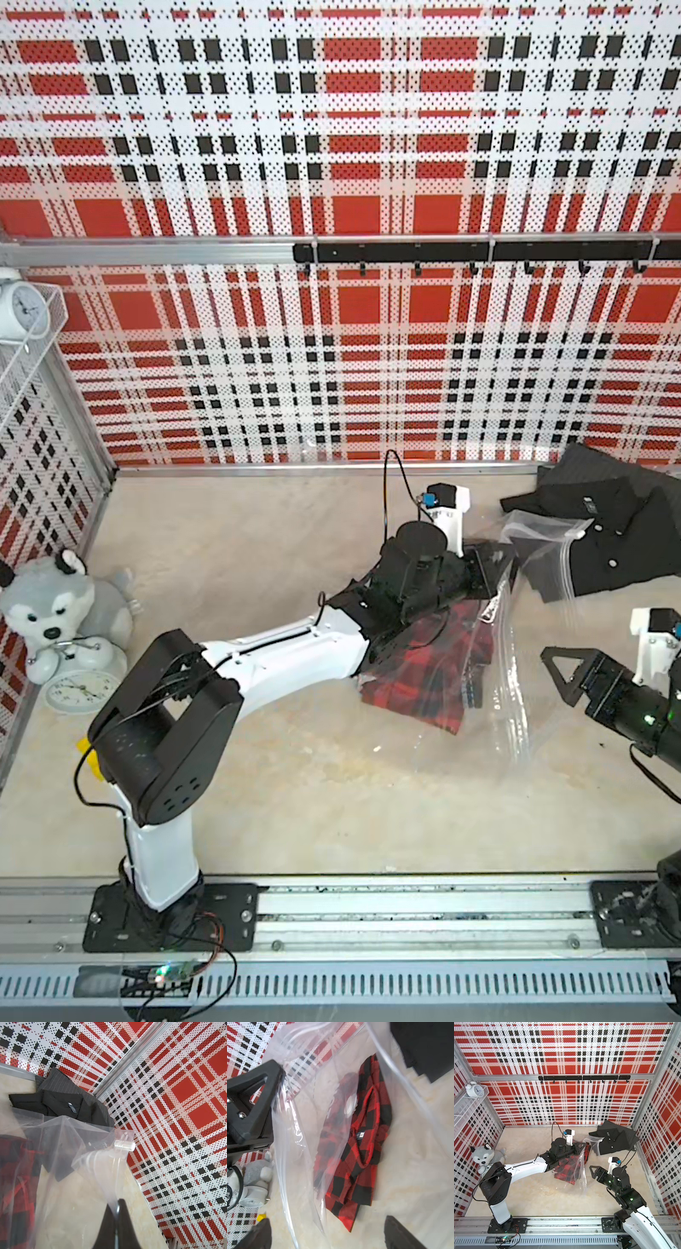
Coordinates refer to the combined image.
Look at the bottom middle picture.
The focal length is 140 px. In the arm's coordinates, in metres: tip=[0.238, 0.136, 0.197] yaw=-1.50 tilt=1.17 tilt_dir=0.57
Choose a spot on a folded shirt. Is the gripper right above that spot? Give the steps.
Folded shirt: at (361, 1145)
Where the gripper would land: (423, 1229)
Error right in the picture: about -0.064 m
Error up in the picture: about 0.140 m
Picture right, in the arm's axes = (cos(yaw), sin(yaw)) = (cos(-1.50), sin(-1.50)) = (0.071, -0.997)
Picture up, in the arm's axes = (-sin(yaw), cos(yaw)) = (0.997, 0.071)
Move = error right * picture right + error up * picture up = -0.064 * (0.071, -0.997) + 0.140 * (0.997, 0.071) = (0.135, 0.074) m
Goal = tip + move = (0.238, 0.136) + (0.135, 0.074) = (0.373, 0.210) m
Length of the move = sqrt(0.135^2 + 0.074^2) = 0.154 m
Lined up (within 0.02 m)? 0.154 >= 0.02, so no
